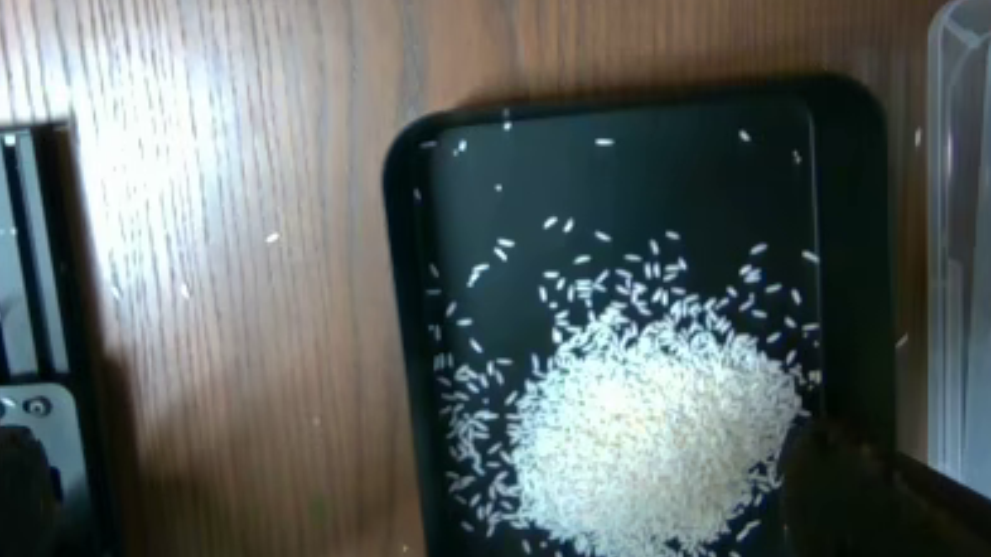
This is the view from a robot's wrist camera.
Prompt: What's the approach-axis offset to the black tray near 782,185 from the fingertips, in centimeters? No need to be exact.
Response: 24 centimeters

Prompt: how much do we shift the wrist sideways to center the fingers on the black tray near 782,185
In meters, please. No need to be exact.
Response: Right: 0.16 meters

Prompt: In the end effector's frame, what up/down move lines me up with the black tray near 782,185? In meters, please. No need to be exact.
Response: Down: 0.08 meters

